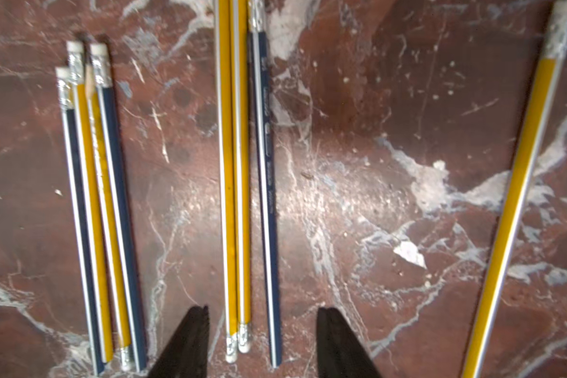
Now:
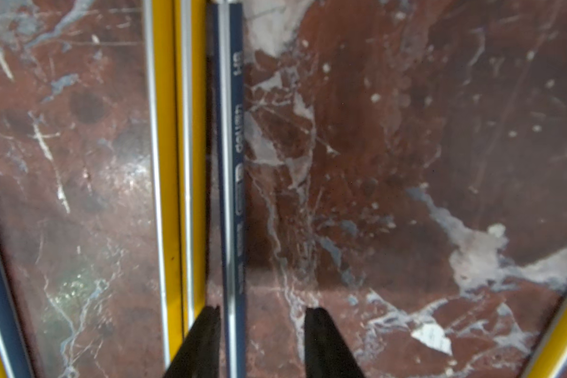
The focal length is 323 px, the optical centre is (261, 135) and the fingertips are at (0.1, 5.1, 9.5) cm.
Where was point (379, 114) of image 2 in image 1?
[349, 90]
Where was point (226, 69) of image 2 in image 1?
[258, 67]
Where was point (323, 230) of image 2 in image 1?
[323, 169]
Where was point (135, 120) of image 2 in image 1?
[208, 102]
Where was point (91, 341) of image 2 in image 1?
[175, 259]
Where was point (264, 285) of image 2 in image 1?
[288, 212]
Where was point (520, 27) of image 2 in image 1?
[426, 32]
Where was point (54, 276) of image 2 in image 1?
[156, 208]
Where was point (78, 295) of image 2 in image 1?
[169, 222]
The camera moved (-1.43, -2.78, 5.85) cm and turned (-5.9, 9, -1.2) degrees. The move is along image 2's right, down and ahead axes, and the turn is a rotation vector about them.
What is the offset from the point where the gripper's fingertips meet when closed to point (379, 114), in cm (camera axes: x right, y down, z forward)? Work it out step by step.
Same point in image 1: (349, 90)
Lens distortion: small
With the camera's turn undone = (349, 90) rotated by (5.9, -9, 1.2) degrees = (299, 59)
Parallax in x = 299 - 379 = -80 px
Pixels from centre = 299 - 261 = 38 px
Depth = (focal length · move right - pixels from centre · move ahead) / parallax = (323 · (-1.43) - 38 · 5.85) / (-80) = (-461.89 - 222.3) / (-80) = -684.19 / (-80) = 8.6 cm
Right of the camera = (x - centre x) · depth / focal length = (379 - 261) · 8.6 / 323 = 3.1 cm
Down from the camera = (y - centre y) · depth / focal length = (114 - 135) · 8.6 / 323 = -0.6 cm
From the fingertips = (right, down, depth) - fingertips = (3.1, -0.6, 8.6) - (0.1, 5.1, 9.5) = (3.0, -5.7, -0.9) cm
Between the fingers? no
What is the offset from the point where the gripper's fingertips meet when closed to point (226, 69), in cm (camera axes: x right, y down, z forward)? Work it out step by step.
Same point in image 1: (258, 67)
Lens distortion: small, but non-square pixels can throw off triangulation
Estimated depth ≈ 7.7 cm
Right of the camera = (x - centre x) · depth / focal length = (226 - 261) · 7.7 / 323 = -0.8 cm
Down from the camera = (y - centre y) · depth / focal length = (69 - 135) · 7.7 / 323 = -1.6 cm
From the fingertips = (right, down, depth) - fingertips = (-0.8, -1.6, 7.7) - (0.1, 5.1, 9.5) = (-0.9, -6.7, -1.8) cm
Between the fingers? no
